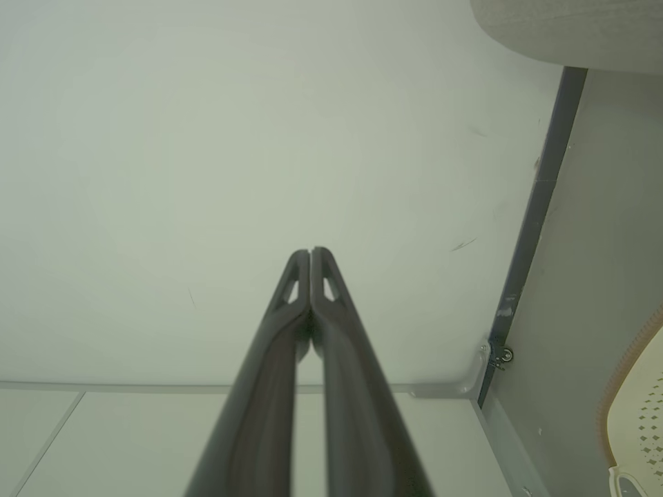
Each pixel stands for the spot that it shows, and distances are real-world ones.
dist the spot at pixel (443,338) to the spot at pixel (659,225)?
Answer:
59 cm.
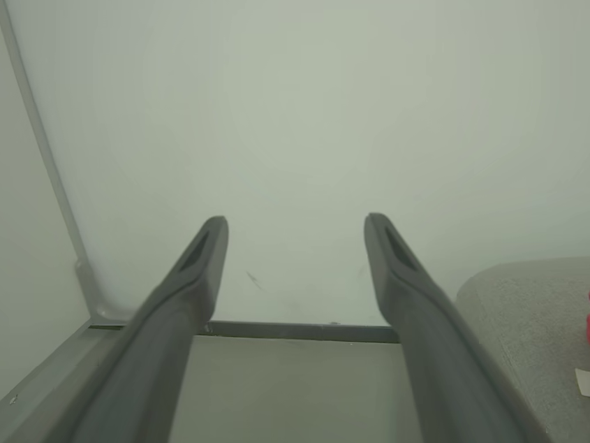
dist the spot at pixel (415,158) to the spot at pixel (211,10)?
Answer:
51 cm.
